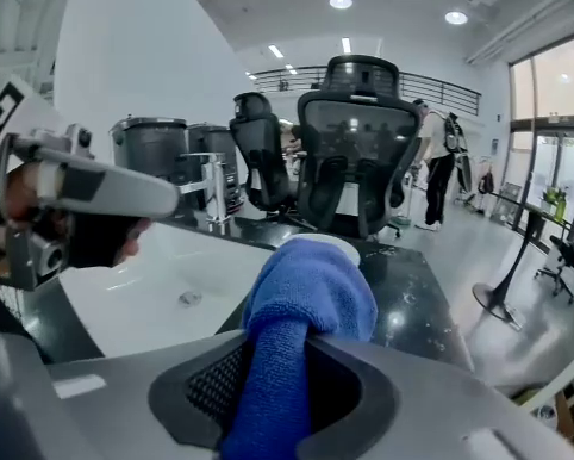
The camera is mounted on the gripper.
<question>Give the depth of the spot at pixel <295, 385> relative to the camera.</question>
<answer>~0.070 meters</answer>
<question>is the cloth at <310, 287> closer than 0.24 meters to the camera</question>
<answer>yep</answer>
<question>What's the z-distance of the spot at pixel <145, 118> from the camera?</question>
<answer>~0.922 meters</answer>
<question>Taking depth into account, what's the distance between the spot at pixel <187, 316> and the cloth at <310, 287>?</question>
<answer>~0.388 meters</answer>
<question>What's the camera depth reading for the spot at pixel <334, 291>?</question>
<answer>~0.107 meters</answer>
